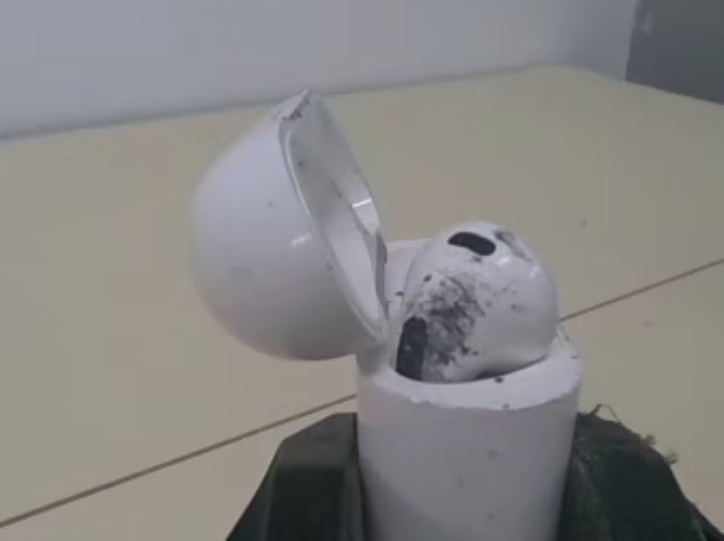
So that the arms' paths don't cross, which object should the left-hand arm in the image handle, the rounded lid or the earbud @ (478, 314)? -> the rounded lid
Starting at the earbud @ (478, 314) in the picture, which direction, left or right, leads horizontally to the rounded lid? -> left
